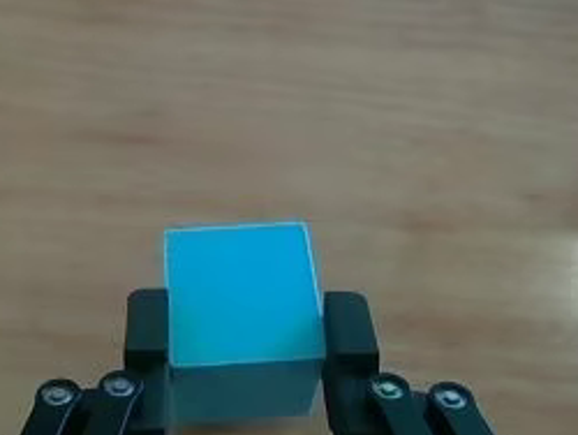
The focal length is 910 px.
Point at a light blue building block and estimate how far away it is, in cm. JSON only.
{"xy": [243, 292], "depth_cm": 18.0}
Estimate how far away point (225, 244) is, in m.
0.19
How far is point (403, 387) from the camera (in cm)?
14.9
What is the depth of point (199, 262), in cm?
18.6
